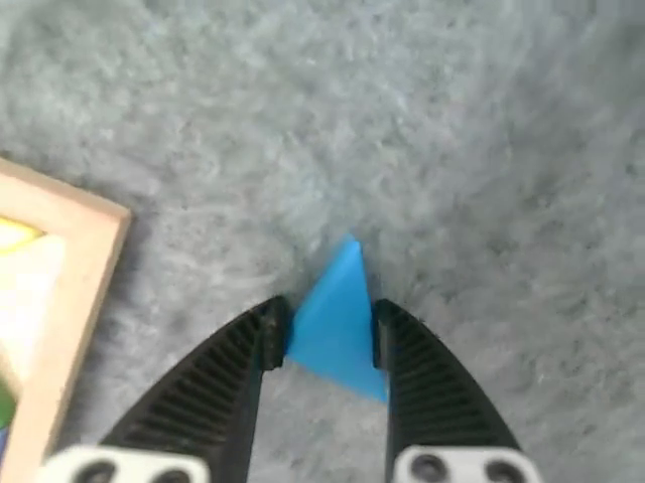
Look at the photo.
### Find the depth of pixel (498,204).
11.3 centimetres from the camera.

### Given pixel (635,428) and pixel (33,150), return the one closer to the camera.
Going with pixel (33,150).

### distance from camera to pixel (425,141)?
10.7 centimetres from the camera.

